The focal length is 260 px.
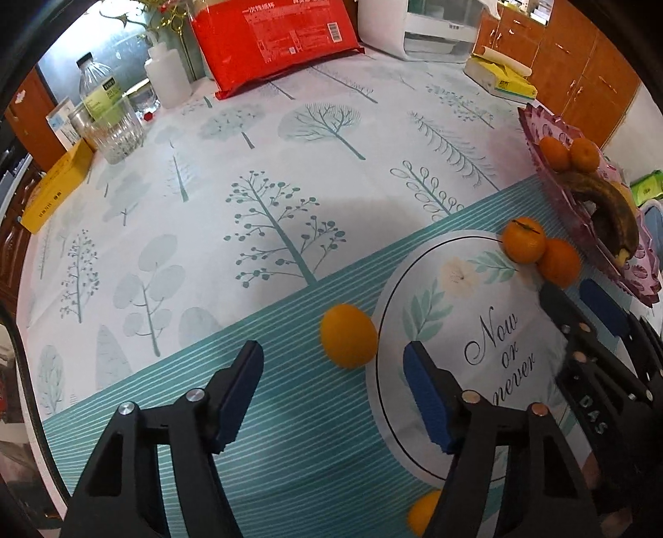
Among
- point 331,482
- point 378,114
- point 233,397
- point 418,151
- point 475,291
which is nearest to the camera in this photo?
point 233,397

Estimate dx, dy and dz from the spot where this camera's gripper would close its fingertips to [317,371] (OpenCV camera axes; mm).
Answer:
(-7, 21, 19)

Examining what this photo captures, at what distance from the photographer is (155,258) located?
0.183 metres

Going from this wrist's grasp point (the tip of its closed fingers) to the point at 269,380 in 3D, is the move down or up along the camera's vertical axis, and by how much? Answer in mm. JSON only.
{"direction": "down", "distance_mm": 28}

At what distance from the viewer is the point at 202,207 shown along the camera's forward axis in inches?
7.92

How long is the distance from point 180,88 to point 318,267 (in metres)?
0.412

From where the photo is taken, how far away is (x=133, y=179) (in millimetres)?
227

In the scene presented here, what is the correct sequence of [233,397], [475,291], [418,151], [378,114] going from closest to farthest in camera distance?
1. [233,397]
2. [475,291]
3. [418,151]
4. [378,114]

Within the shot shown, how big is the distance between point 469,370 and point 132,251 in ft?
0.972

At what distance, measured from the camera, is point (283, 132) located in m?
0.239

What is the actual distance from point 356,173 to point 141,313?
21.9 centimetres

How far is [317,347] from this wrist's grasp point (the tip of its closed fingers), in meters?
0.027

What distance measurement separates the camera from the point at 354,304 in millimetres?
166

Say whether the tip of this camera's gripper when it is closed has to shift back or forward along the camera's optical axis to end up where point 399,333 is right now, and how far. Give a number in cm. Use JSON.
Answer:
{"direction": "forward", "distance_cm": 2.8}

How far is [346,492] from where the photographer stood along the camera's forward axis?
0.389 feet

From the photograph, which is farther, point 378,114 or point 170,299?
point 378,114

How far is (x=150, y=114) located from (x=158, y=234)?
0.999ft

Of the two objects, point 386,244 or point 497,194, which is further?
point 497,194

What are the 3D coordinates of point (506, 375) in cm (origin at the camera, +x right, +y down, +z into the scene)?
(12.8, 6.9, 14.3)

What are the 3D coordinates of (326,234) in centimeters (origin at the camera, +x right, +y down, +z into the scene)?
(-0.3, -3.4, 18.7)

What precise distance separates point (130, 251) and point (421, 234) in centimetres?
26.0

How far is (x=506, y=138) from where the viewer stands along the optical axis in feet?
0.817

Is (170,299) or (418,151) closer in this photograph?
(170,299)

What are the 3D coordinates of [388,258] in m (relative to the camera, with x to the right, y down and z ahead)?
(0.042, -0.016, 0.179)

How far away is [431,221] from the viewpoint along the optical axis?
19.1 centimetres

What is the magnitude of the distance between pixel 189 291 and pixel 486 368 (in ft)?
0.729

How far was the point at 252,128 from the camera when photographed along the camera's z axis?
245mm
